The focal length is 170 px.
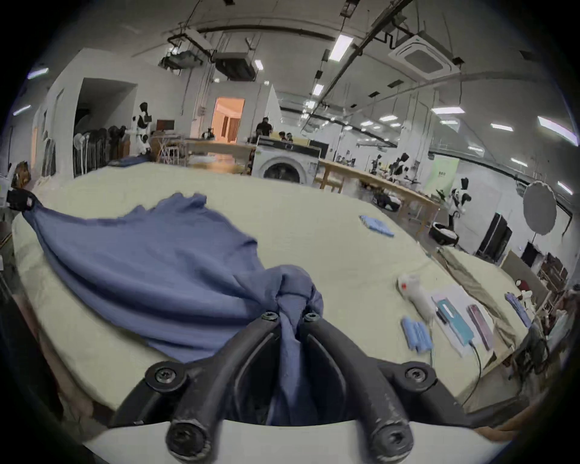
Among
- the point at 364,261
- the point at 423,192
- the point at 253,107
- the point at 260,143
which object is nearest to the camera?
the point at 364,261

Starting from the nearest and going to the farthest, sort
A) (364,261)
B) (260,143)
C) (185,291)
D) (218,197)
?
(185,291) → (364,261) → (218,197) → (260,143)

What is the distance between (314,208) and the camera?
698 mm

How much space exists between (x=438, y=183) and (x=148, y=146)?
7266 mm

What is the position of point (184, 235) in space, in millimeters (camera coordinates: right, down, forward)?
(-220, 8, 316)

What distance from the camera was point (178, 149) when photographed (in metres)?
3.48

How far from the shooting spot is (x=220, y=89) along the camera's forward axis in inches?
177.36

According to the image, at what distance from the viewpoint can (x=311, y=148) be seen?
56.11 inches

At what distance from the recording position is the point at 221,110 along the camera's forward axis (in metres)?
5.07

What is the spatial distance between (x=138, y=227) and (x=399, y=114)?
8558mm

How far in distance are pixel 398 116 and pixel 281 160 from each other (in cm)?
742.2

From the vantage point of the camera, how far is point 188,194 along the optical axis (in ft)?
1.76

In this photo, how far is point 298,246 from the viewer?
1.329 feet

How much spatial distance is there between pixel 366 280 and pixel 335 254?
0.331 ft

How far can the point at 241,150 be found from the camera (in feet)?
5.00

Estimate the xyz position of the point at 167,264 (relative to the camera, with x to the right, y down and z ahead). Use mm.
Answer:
(-200, 53, 232)

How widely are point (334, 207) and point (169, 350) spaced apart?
787mm

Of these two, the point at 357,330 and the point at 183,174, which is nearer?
the point at 357,330

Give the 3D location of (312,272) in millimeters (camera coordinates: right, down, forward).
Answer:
(45, 80, 330)

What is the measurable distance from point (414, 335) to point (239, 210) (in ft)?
1.76

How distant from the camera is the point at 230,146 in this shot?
56.73 inches

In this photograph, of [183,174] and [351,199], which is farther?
[351,199]

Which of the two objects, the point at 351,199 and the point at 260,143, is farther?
the point at 260,143
